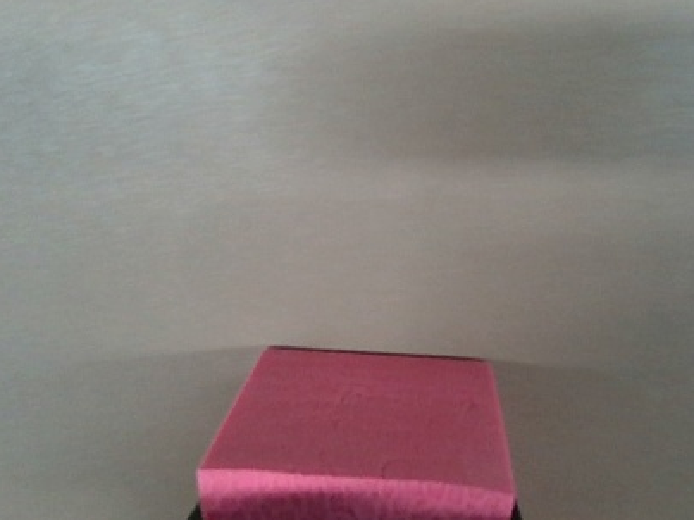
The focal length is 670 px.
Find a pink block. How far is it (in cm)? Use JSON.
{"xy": [357, 495], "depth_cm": 12.8}
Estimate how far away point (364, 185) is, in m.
0.169
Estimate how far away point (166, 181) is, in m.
0.169
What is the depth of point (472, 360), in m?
0.181
